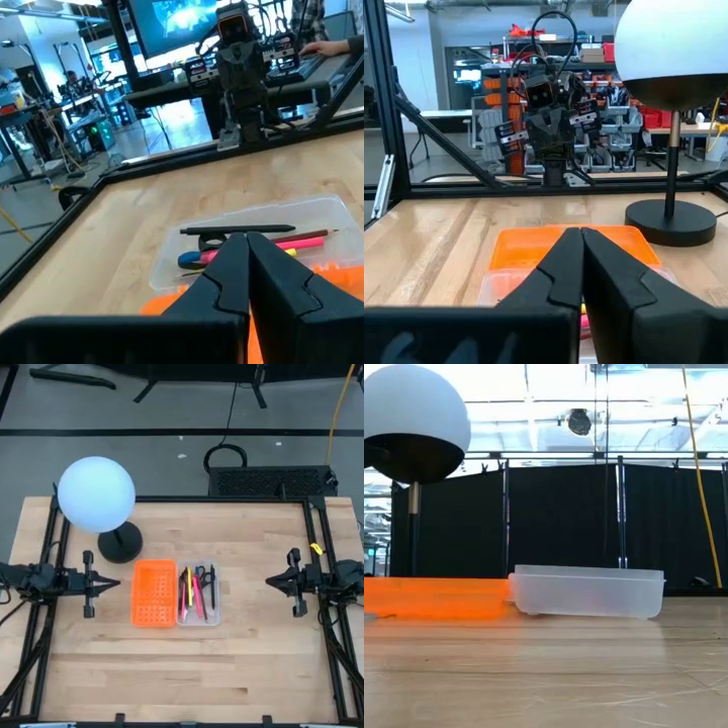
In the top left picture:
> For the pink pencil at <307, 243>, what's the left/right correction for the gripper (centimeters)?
right 9.5 cm
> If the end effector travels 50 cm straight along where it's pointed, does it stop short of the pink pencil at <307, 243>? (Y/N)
N
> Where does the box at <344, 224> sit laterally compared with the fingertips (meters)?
right 0.148 m
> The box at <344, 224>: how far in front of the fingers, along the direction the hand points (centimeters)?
26.0 cm
